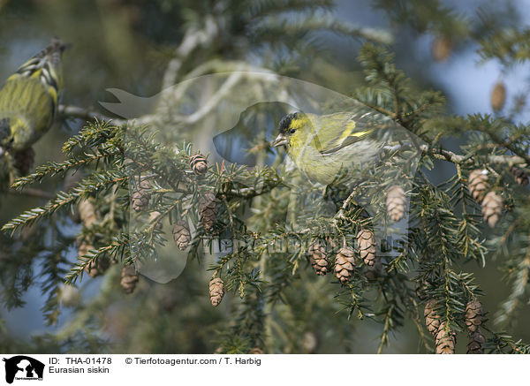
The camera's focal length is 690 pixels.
Judging true size rather than image size, which is larger, the cluster of pine cones at (343,255) or the pine cone at (367,245)?
=> cluster of pine cones
How wide is the pine cone at (367,245), so I know how far to open the claw, in cm? Digits only.
=> 1.3
